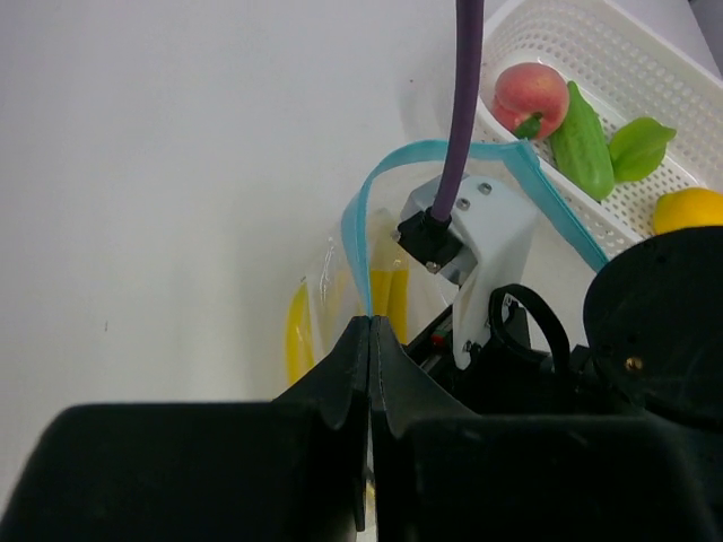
What distance separates pixel x=585, y=356 from the camera in centimetres?
Answer:
17.7 centimeters
in the picture how much farther away pixel x=334, y=27 is than pixel x=217, y=130
In centimetres, please.
Answer:
6.9 centimeters
Estimate the distance between the camera and pixel x=139, y=46. In centimetres, please.
Answer:
42.0 centimeters
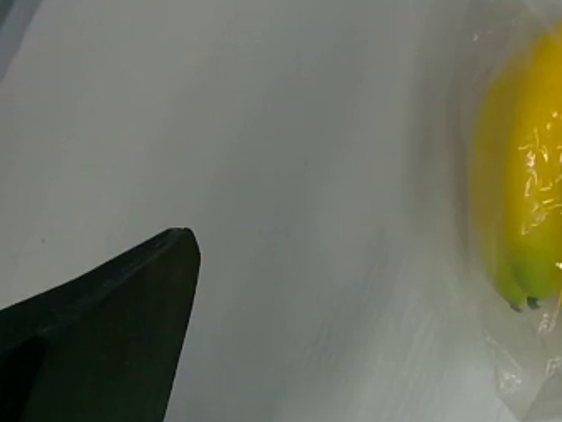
What distance separates pixel x=343, y=253 from the camera in centimetres?
Answer:
39.7 centimeters
in the picture how much farther away pixel x=504, y=320 is than pixel x=524, y=159
In centimetres, please.
Answer:
9.0 centimeters
Estimate the distance between the camera and pixel x=487, y=2. In centimetres, please.
Answer:
39.5 centimeters
